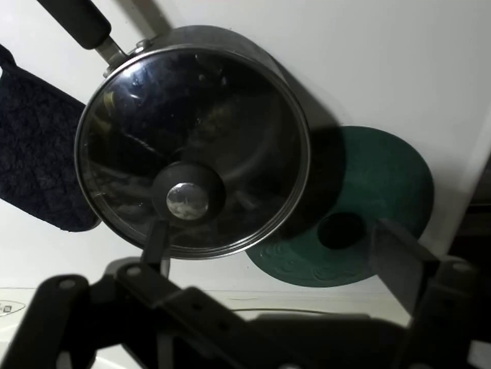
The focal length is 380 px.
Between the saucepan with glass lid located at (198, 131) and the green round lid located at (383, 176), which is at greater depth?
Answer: the green round lid
